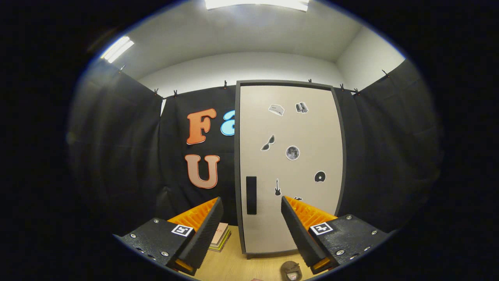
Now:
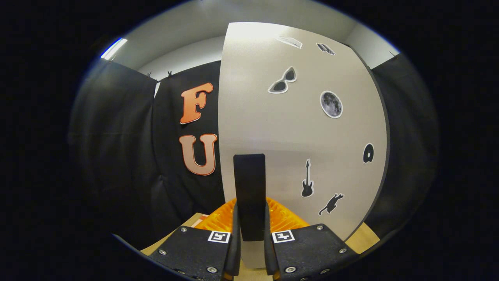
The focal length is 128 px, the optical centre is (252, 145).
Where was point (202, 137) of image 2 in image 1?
[206, 157]
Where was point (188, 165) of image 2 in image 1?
[192, 180]
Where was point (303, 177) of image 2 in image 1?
[277, 188]
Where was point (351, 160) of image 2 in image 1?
[304, 181]
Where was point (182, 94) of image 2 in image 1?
[188, 116]
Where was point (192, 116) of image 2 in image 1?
[197, 138]
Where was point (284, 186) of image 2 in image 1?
[267, 192]
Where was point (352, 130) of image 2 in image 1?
[305, 165]
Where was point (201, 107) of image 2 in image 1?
[206, 131]
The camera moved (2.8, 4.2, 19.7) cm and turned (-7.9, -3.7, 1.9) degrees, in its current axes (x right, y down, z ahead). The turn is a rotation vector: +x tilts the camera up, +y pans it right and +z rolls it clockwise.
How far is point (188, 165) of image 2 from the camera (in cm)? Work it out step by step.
In image 1: (192, 180)
Lens distortion: too large to triangulate
Depth ~ 83.3 cm
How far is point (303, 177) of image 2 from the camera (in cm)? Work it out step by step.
In image 1: (277, 188)
Lens distortion: too large to triangulate
Depth ~ 15.8 cm
